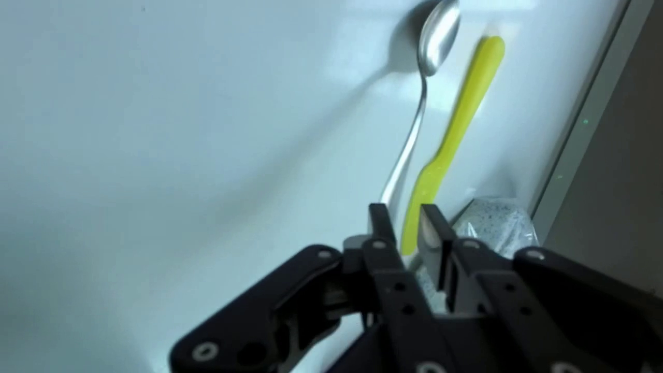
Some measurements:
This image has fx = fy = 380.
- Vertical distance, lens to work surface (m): 0.18
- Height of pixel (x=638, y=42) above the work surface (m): 0.03
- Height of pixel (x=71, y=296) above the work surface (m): 0.00
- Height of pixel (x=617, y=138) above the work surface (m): 0.04
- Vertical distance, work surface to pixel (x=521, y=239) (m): 0.03
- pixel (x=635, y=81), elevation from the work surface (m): 0.04
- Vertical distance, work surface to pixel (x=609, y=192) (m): 0.05
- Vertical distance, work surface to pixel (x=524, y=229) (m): 0.03
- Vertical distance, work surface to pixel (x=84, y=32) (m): 0.00
